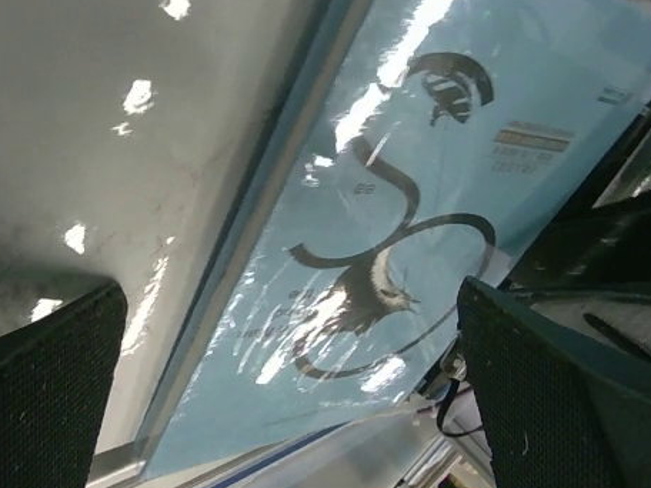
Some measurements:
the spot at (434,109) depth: 0.15 meters.
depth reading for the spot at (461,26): 0.14 meters.
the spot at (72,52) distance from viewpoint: 0.10 meters.
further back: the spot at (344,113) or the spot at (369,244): The spot at (369,244).
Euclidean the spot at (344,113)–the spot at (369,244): 0.06 meters.
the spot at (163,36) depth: 0.11 meters.
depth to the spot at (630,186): 0.25 meters.
